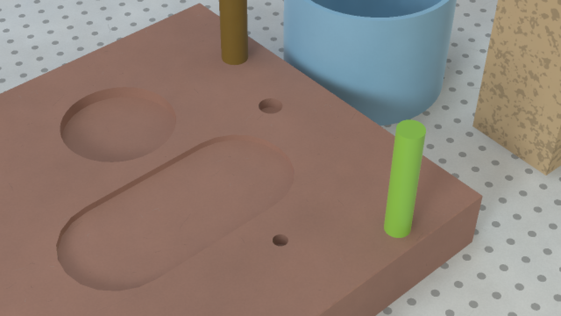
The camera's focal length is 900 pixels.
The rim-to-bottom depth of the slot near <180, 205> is 0.3 centimetres.
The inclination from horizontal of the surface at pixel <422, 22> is 90°.
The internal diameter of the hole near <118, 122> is 5.3 centimetres.
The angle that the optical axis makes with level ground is 43°.
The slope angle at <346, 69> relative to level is 90°.
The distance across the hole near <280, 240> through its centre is 0.6 centimetres.
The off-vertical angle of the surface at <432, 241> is 0°.
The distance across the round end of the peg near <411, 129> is 1.1 centimetres.
